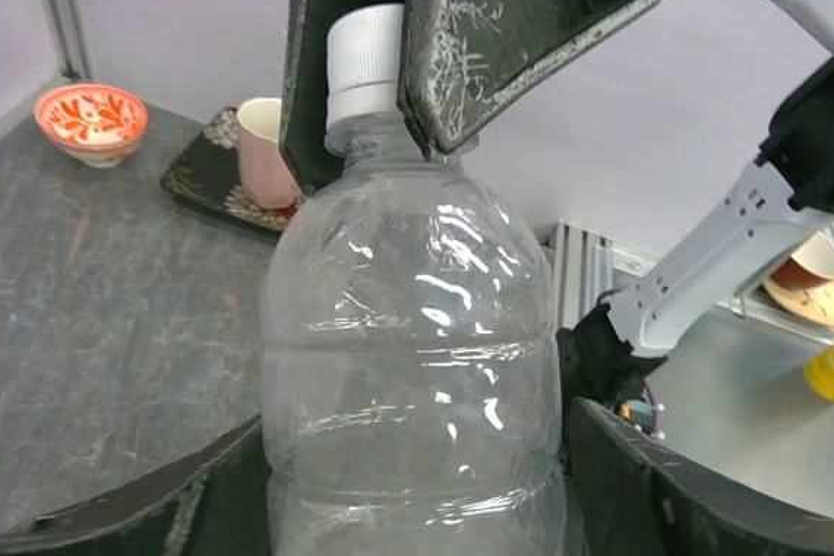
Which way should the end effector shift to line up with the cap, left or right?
left
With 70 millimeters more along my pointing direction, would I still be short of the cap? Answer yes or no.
No
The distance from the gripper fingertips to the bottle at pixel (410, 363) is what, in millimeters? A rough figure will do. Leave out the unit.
55
